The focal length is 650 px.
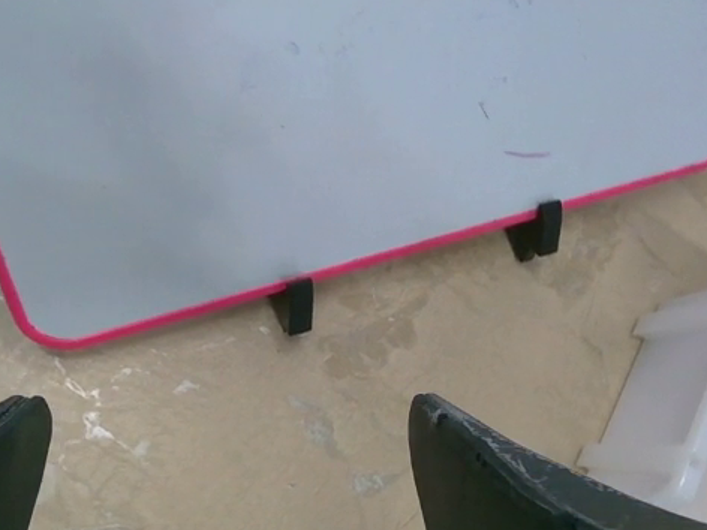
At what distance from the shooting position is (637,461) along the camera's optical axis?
13.26 inches

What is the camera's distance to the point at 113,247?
27.0 cm

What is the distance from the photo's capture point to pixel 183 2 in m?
0.237

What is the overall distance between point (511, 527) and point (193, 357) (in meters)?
0.253

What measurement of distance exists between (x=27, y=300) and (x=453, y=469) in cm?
21.7

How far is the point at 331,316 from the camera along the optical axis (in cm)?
35.4

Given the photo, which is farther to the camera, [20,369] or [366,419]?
[366,419]

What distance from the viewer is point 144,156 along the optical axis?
0.257m

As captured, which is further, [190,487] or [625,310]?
[625,310]

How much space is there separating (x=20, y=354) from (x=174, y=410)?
0.267 ft

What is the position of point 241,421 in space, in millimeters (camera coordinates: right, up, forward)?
(-58, -80, 323)

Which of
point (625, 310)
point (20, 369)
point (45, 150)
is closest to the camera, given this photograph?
point (45, 150)

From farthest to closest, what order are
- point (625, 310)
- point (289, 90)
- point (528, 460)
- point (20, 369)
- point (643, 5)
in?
1. point (625, 310)
2. point (643, 5)
3. point (20, 369)
4. point (289, 90)
5. point (528, 460)

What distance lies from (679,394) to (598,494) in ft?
0.928

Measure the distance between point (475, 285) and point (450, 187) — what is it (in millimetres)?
76

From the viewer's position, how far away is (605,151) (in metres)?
0.373

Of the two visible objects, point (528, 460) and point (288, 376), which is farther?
point (288, 376)

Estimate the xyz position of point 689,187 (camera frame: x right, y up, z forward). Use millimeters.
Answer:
(218, 50, 461)

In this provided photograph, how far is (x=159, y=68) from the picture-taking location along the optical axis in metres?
0.244

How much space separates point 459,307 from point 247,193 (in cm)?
15.3

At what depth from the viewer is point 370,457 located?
0.340 m

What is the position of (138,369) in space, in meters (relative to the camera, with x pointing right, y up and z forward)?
(-0.109, -0.052, 0.312)

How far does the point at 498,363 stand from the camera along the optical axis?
1.246ft
